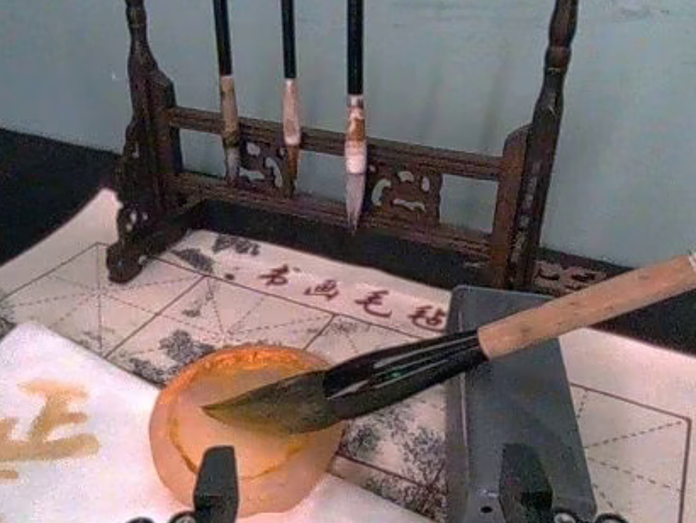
Of the pair the grey rectangular block at [505, 416] and the surface at [469, 70], the one farther out is the surface at [469, 70].
The range from the camera to the surface at [58, 365] is 36.9 cm.
Of the surface at [449, 391] and the surface at [85, 318], the shallower in depth is the surface at [449, 391].
Measured from the camera, the surface at [617, 258] is 47.4 cm away.
